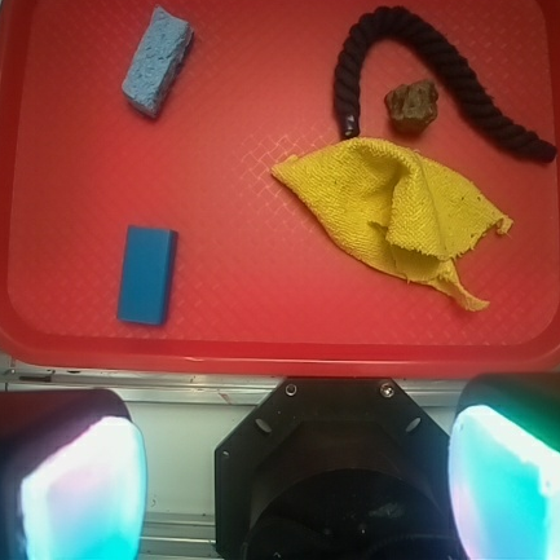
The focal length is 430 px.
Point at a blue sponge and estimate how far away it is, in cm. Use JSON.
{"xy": [162, 49], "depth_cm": 28.0}
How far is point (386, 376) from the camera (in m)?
0.261
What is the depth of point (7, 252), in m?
0.280
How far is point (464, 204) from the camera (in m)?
0.270
